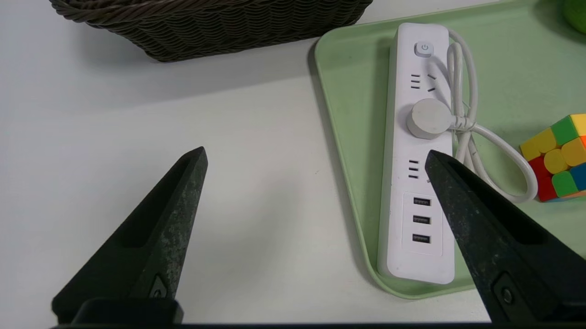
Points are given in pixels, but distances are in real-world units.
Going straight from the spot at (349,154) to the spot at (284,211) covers 7.9 cm.
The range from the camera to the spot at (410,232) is 21.7 cm.
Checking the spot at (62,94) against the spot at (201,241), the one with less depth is the spot at (201,241).
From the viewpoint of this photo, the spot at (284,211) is 26.0 cm away.
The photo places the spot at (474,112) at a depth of 24.6 cm.
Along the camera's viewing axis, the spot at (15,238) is 26.2 cm out.
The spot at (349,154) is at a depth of 27.4 cm.
